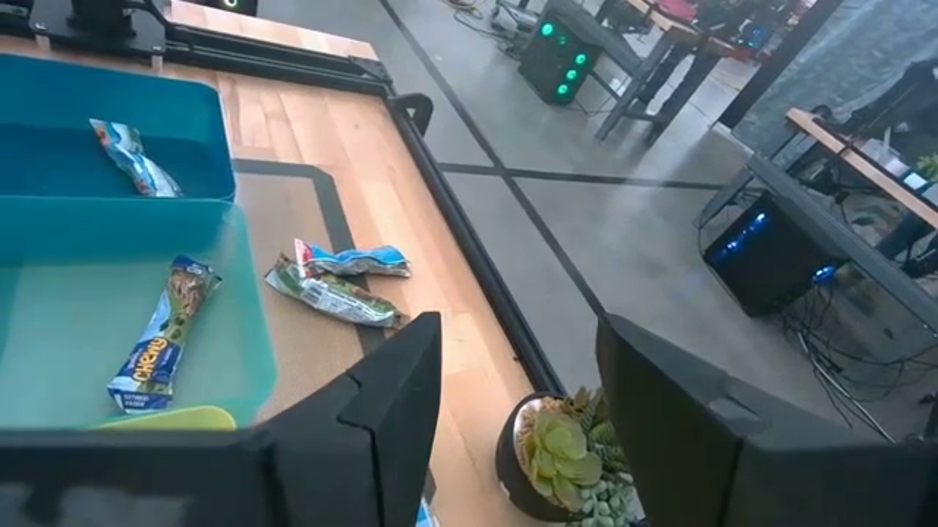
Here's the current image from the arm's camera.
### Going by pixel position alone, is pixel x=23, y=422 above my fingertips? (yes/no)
No.

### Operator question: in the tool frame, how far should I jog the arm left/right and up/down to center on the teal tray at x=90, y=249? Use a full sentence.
The in-plane displacement from the gripper axis to the teal tray at x=90, y=249 amounts to 321 mm left and 70 mm down.

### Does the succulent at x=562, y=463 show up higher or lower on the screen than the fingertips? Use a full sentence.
In the photo, the succulent at x=562, y=463 appears lower than the fingertips.

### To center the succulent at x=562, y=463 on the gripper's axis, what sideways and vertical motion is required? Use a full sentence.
In the plane at right angles to the fingers, the tool must move to align with the succulent at x=562, y=463 by 58 mm right and 209 mm down.

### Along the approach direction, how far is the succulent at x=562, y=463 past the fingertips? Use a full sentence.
Along the tool axis, the succulent at x=562, y=463 sits beyond the tool tip by 176 mm.

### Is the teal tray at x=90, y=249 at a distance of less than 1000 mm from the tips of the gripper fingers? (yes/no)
Yes

